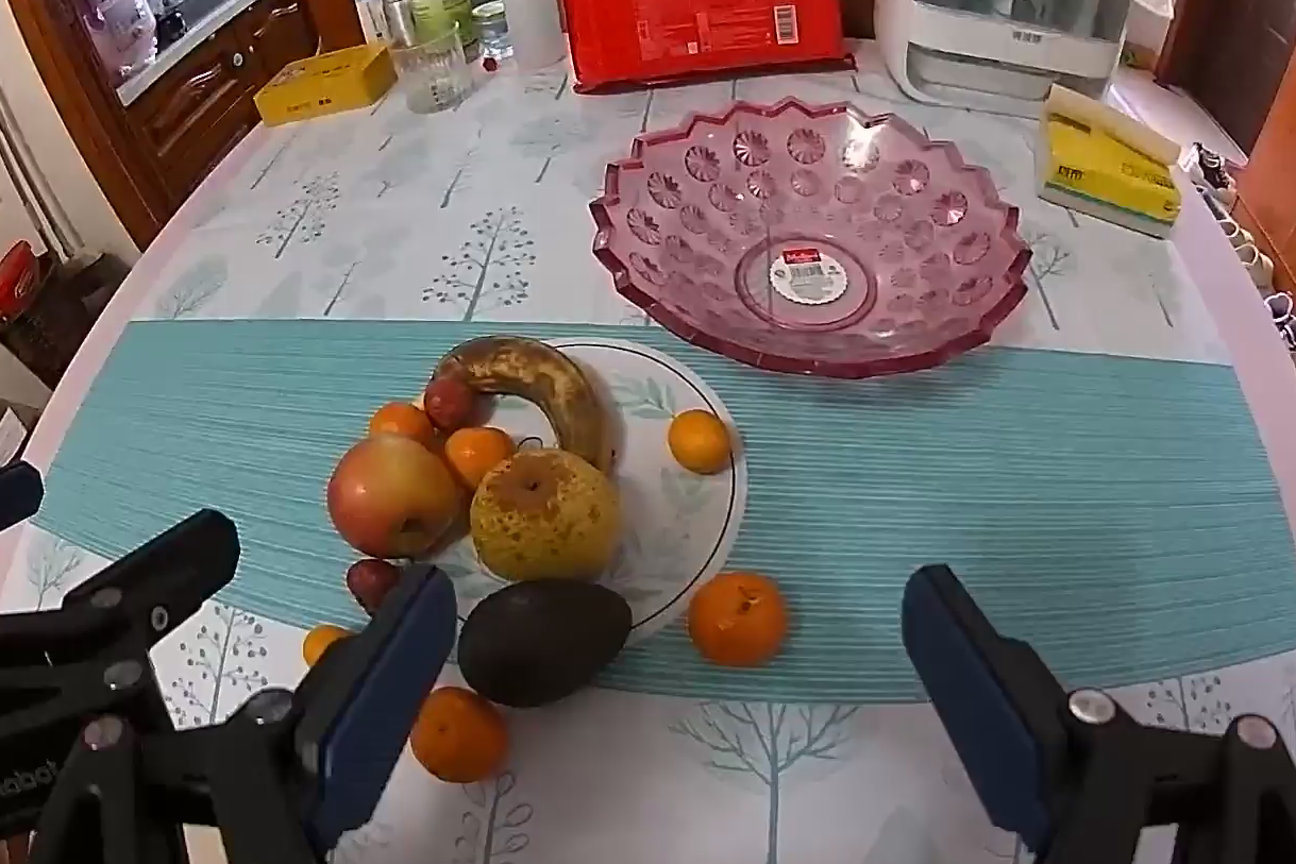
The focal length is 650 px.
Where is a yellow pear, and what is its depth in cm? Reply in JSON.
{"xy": [543, 518], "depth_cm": 28.4}
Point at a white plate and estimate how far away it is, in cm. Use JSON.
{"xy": [678, 518], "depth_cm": 34.4}
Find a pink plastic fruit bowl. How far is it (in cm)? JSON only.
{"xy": [791, 235], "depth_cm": 47.0}
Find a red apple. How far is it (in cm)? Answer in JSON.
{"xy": [396, 498], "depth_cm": 29.4}
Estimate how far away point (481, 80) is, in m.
0.68
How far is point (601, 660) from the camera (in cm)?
28.0
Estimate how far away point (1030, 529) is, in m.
0.32
